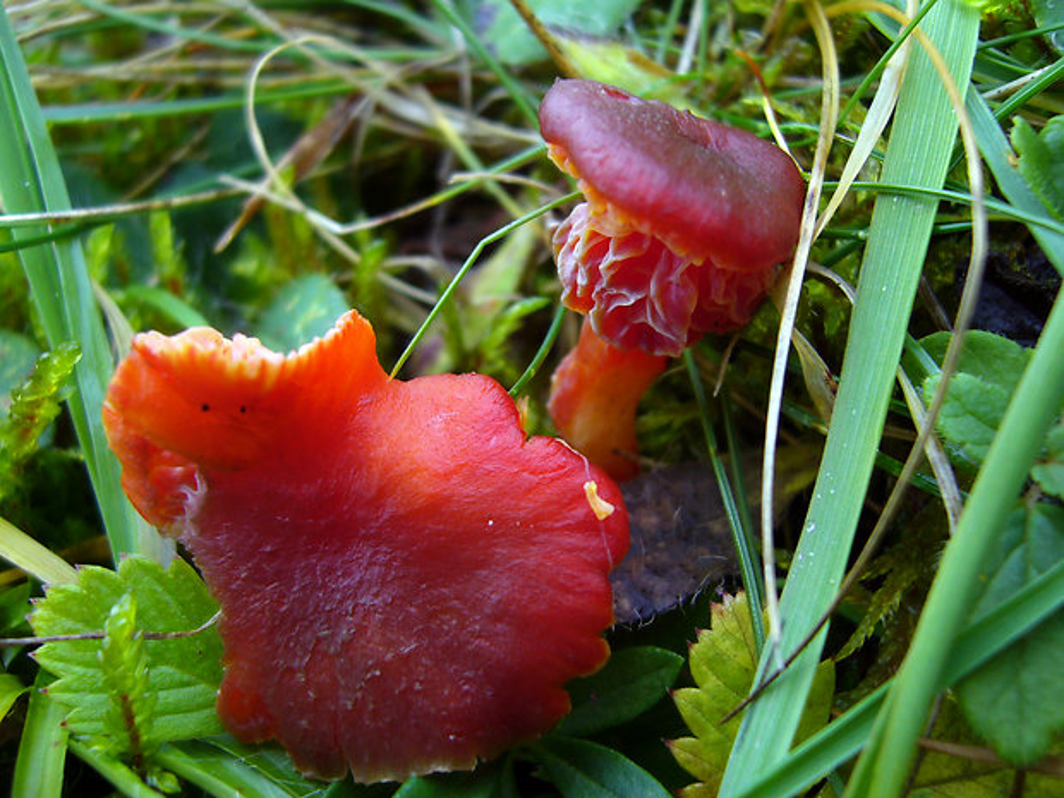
Q1. Let's figure out how wide the red mushroom at (x=371, y=544) is.
A1. 4.4 cm

Q2. What's the depth to the second red mushroom at (x=656, y=239)?
A2. 10.1 cm

Q3. How wide should I open the fingers to get around the small green leaflet at (x=127, y=661)?
A3. 1.6 cm

Q4. Checking: how far is the second red mushroom at (x=656, y=239) from the red mushroom at (x=371, y=544)?
A4. 3.4 cm

